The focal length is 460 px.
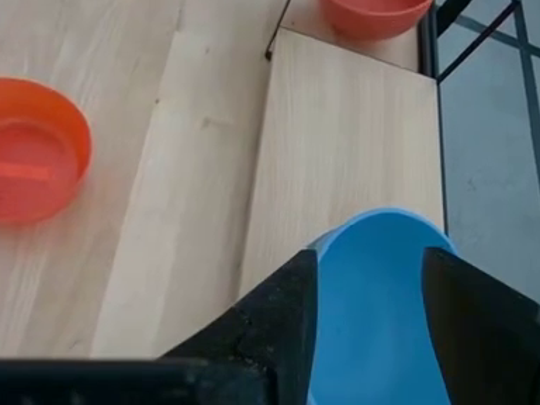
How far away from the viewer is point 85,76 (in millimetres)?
446

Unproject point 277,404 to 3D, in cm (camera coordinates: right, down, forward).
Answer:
(0.1, 2.8, 6.3)

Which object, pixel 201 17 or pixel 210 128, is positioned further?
pixel 201 17

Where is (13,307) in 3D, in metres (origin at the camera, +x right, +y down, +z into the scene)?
(-0.190, 0.078, 0.365)

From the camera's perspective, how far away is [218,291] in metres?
0.41

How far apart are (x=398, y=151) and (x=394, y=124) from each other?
0.03 meters

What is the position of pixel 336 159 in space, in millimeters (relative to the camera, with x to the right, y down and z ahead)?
(66, -42, 439)

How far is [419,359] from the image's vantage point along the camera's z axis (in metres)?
0.33

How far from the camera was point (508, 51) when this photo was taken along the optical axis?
1.98 m

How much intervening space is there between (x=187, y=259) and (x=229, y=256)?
0.121 ft

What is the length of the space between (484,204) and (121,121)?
4.925ft

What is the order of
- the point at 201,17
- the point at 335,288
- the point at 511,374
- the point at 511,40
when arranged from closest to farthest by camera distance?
the point at 511,374
the point at 335,288
the point at 201,17
the point at 511,40

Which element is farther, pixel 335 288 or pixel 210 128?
pixel 210 128

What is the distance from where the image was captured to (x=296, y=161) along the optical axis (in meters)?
0.43

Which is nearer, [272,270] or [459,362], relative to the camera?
[459,362]

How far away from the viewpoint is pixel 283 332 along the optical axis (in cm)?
6.6

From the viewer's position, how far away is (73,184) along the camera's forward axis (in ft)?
1.28

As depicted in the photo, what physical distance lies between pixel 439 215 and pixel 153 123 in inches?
11.69

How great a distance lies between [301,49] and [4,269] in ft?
1.09

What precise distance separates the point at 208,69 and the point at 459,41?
5.803 ft

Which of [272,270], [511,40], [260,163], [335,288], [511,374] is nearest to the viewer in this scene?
[511,374]

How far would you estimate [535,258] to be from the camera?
5.207 ft

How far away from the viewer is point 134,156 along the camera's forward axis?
16.98 inches
